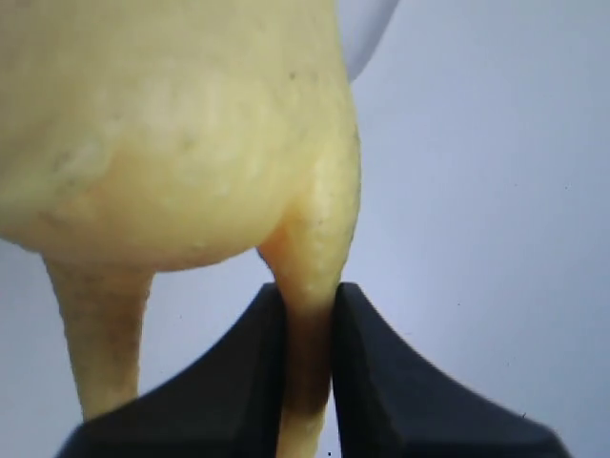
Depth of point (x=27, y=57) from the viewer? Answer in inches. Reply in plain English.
In camera coordinates, point (x=27, y=57) has a depth of 2.6 inches.

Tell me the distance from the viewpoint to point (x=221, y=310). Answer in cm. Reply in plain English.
The z-distance from the camera to point (x=221, y=310) is 33.1 centimeters.

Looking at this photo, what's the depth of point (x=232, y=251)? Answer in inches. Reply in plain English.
The depth of point (x=232, y=251) is 3.4 inches.

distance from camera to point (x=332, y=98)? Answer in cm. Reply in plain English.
The camera is separated from point (x=332, y=98) by 9.3 centimeters.

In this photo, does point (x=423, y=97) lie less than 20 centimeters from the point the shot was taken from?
No.

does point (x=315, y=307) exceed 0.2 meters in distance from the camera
No.

